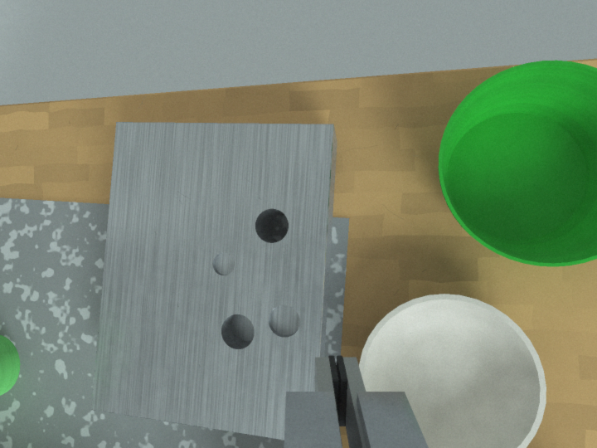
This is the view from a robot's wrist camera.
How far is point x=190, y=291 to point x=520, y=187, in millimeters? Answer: about 208 millimetres
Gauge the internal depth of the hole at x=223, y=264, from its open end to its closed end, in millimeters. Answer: about 4 millimetres
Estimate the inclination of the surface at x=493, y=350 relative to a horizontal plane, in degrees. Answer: about 43 deg
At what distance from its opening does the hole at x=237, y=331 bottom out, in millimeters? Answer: about 18 millimetres
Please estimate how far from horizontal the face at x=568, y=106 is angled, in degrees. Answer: about 70 deg
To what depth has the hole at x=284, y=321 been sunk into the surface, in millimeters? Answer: about 5 millimetres
